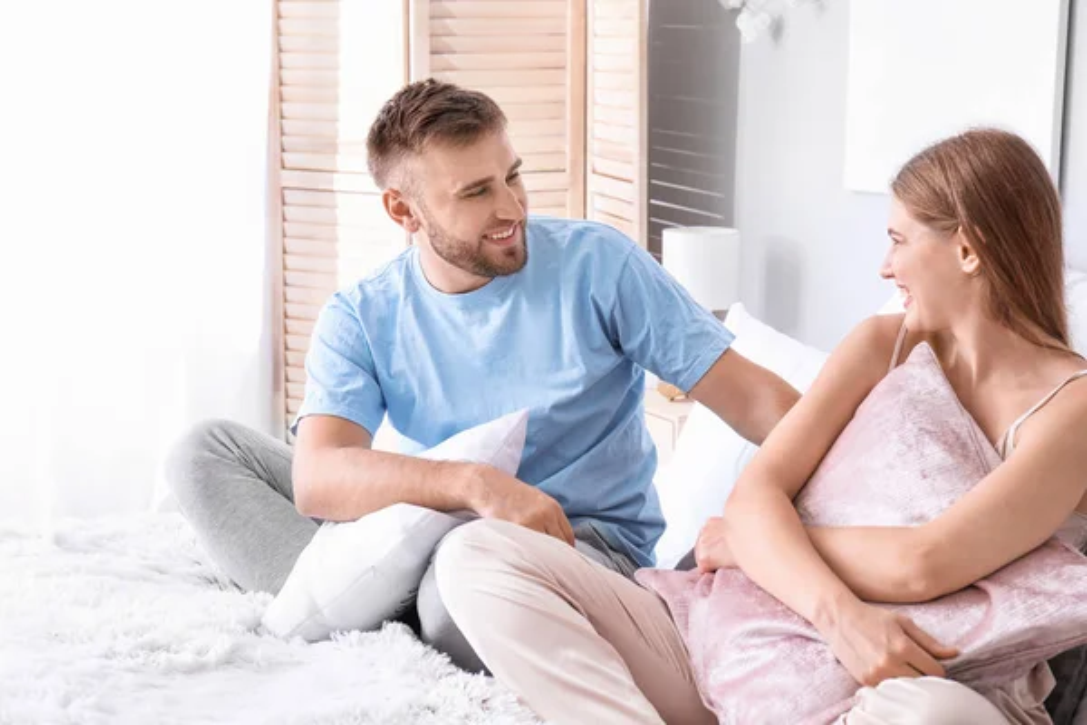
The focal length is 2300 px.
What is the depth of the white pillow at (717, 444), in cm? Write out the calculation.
Edges: (789, 335), (655, 565)
Real size ≈ 32.1 cm
Size in the image = √((789 - 655)² + (565 - 335)²) = 266 px
Distance from the camera = focal length × real size / size in the image = 2300 × 32.1 / 266 = 277.6 cm
